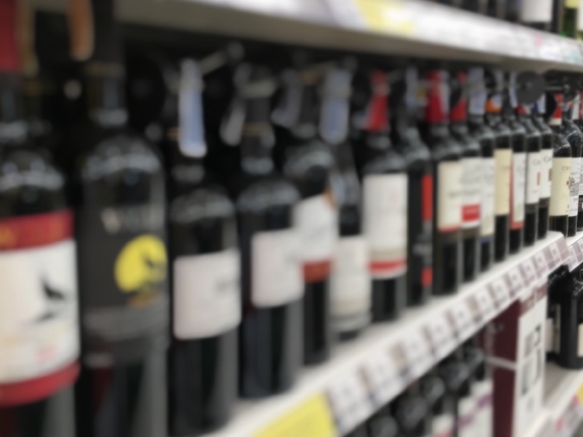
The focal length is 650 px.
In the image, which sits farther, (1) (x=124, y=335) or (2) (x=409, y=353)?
(2) (x=409, y=353)

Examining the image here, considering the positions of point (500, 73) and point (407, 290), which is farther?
point (500, 73)

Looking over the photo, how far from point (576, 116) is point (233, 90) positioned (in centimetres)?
158

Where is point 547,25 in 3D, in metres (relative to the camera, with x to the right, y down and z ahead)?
(0.62, -0.47, 1.56)

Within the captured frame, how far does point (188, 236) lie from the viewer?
0.67 meters

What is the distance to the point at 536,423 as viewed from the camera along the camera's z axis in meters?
1.58

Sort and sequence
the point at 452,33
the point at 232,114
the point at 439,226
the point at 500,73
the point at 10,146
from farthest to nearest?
the point at 500,73 → the point at 439,226 → the point at 452,33 → the point at 232,114 → the point at 10,146

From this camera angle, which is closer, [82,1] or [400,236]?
[82,1]

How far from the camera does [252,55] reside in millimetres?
1089

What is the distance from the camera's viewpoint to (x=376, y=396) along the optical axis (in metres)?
0.89

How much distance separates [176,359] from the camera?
698mm

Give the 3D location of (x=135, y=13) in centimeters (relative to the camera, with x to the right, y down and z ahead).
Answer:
(-22, -29, 90)

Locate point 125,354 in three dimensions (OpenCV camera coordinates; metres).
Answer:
(-0.15, 0.13, 0.60)

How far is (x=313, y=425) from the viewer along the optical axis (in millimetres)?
777

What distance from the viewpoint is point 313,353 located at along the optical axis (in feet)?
2.85

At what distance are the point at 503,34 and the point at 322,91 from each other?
0.46m

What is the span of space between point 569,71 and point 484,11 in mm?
1216

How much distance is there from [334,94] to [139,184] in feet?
1.25

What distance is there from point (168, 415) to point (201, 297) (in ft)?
0.46

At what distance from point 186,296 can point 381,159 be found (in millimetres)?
443

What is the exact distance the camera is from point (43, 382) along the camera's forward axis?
0.53m

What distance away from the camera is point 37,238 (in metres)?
0.52

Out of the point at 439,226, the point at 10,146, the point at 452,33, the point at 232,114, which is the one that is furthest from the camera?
the point at 439,226
